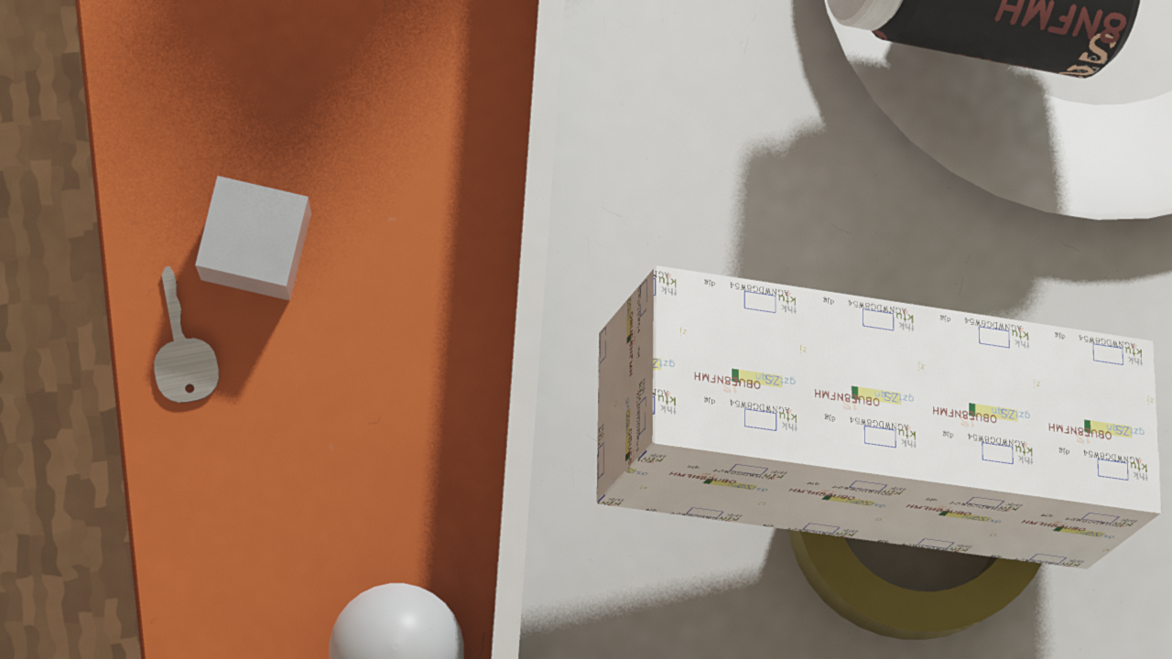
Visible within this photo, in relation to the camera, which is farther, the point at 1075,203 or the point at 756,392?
the point at 1075,203

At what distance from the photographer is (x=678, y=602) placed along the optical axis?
5.573ft

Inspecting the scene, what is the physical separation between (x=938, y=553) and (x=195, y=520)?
1.047 feet

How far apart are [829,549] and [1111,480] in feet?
0.434

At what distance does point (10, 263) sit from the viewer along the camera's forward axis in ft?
7.706

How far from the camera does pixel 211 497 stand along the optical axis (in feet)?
5.584

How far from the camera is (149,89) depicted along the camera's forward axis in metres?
1.727

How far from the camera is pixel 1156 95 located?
1735 millimetres

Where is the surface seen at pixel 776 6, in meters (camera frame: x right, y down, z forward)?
(0.084, -0.141, 1.739)

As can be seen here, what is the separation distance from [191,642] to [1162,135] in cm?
47.3

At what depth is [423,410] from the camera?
5.612 feet

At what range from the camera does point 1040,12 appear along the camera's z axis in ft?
5.346

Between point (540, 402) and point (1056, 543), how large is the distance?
236 mm

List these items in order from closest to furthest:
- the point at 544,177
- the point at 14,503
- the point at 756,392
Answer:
the point at 756,392, the point at 544,177, the point at 14,503

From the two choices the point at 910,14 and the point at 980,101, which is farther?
the point at 980,101

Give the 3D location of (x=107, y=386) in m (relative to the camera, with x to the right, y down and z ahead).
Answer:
(-0.282, 0.034, 2.340)

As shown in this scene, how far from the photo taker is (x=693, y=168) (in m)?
1.727
